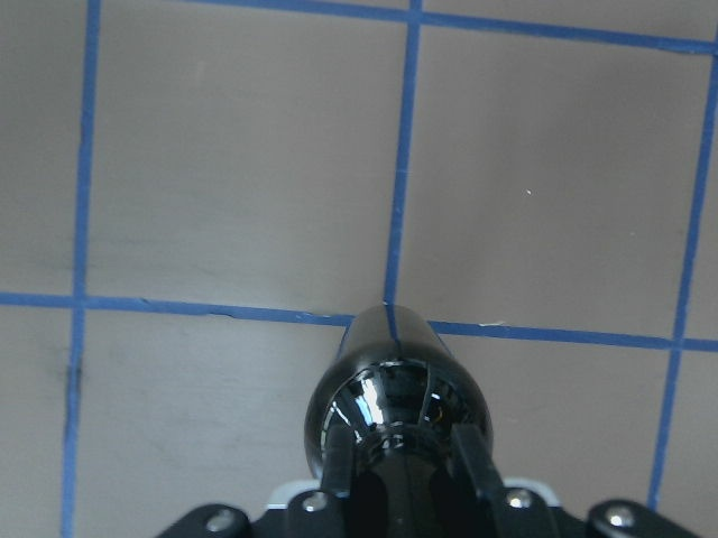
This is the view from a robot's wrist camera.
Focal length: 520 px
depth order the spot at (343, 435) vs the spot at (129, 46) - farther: The spot at (129, 46)
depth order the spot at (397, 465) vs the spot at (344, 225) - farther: The spot at (344, 225)
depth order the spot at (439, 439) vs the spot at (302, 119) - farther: The spot at (302, 119)
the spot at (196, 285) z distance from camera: 16.1 in
